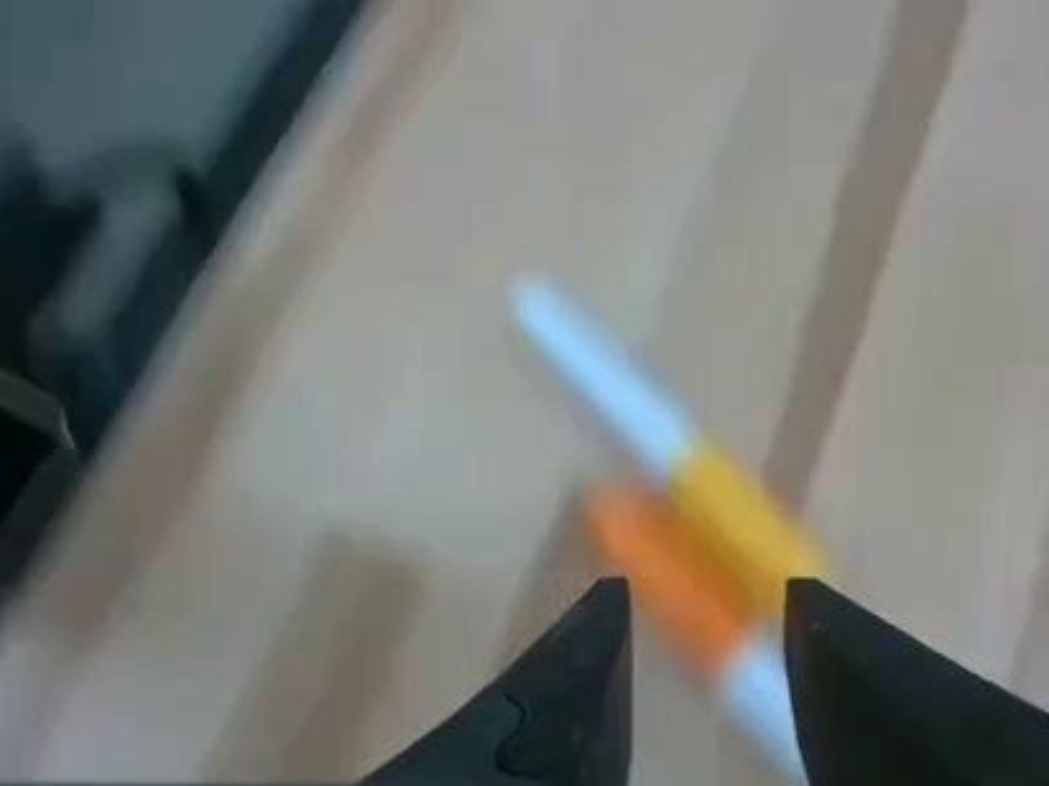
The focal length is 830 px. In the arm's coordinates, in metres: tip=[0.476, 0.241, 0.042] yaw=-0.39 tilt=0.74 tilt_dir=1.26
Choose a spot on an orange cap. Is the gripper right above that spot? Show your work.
Orange cap: pixel (685, 590)
Going straight down, the gripper lands at: (704, 649)
Gap right in the picture ≈ -0.003 m
Gap up in the picture ≈ 0.011 m
Picture right, in the arm's axes = (cos(yaw), sin(yaw)) = (cos(-0.39), sin(-0.39)) = (0.925, -0.380)
Picture up, in the arm's axes = (-sin(yaw), cos(yaw)) = (0.380, 0.925)
Move = gap right × picture right + gap up × picture up = -0.003 × (0.925, -0.380) + 0.011 × (0.380, 0.925) = (0.001, 0.011) m
Target = tip + move = (0.476, 0.241) + (0.001, 0.011) = (0.477, 0.252) m
Length of the move = √(0.001² + 0.011²) = 0.011 m
Lined up (within 0.02 m)? 0.011 < 0.02, so yes
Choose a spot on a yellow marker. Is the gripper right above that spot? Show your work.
Yellow marker: pixel (736, 519)
Going straight down, the gripper lands at: (704, 649)
Gap right in the picture ≈ 0.007 m
Gap up in the picture ≈ 0.023 m
Picture right, in the arm's axes = (cos(yaw), sin(yaw)) = (cos(-0.39), sin(-0.39)) = (0.925, -0.380)
Picture up, in the arm's axes = (-sin(yaw), cos(yaw)) = (0.380, 0.925)
Move = gap right × picture right + gap up × picture up = 0.007 × (0.925, -0.380) + 0.023 × (0.380, 0.925) = (0.015, 0.019) m
Target = tip + move = (0.476, 0.241) + (0.015, 0.019) = (0.491, 0.260) m
Length of the move = √(0.015² + 0.019²) = 0.024 m
Lined up (within 0.02 m)? 0.024 ≥ 0.02, so no
